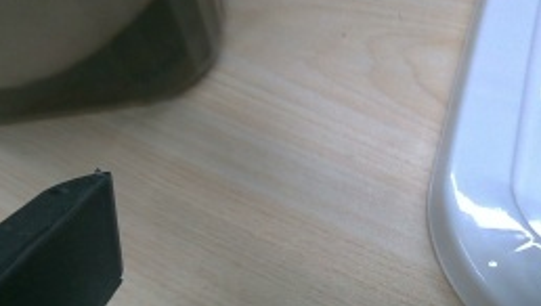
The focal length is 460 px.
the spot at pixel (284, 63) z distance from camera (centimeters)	16.2
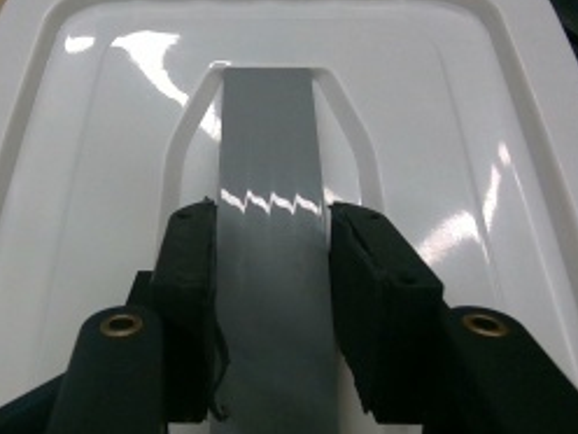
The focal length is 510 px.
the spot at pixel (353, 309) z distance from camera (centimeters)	9.1
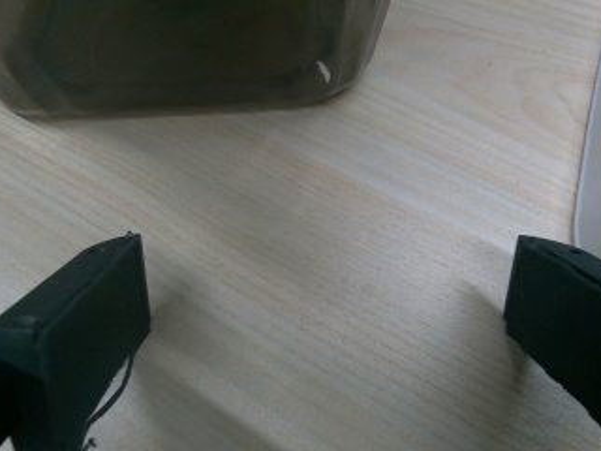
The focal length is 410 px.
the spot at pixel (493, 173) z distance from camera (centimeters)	12.4
